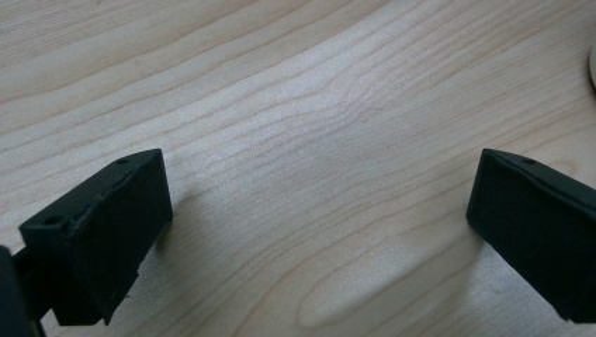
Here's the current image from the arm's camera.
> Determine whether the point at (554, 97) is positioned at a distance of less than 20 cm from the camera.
Yes.
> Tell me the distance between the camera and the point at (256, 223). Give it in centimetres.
9.6 cm.
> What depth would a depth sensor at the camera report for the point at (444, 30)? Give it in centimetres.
12.8 cm.
